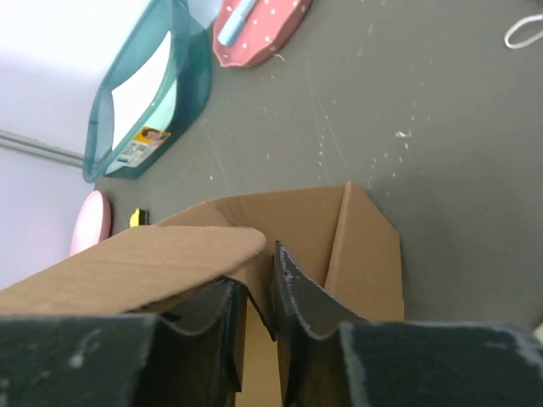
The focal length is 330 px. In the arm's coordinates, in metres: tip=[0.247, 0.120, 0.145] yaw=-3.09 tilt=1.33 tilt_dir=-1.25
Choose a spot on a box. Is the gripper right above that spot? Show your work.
Box: at (342, 241)
Going straight down, the gripper lands at: (320, 262)
Offset right in the image ≈ 0.004 m
Offset up in the image ≈ 0.014 m
Image right, in the arm's axes = (cos(yaw), sin(yaw)) = (cos(-3.09), sin(-3.09)) = (-0.999, -0.052)
Image up, in the arm's axes = (-sin(yaw), cos(yaw)) = (0.052, -0.999)
Move = offset right × image right + offset up × image up = 0.004 × (-0.999, -0.052) + 0.014 × (0.052, -0.999) = (-0.003, -0.014) m
New position = tip + move = (0.247, 0.120) + (-0.003, -0.014) = (0.244, 0.106) m
Distance to move = √((-0.003)² + (-0.014)²) = 0.014 m
Lined up (within 0.02 m)? 0.014 < 0.02, so yes
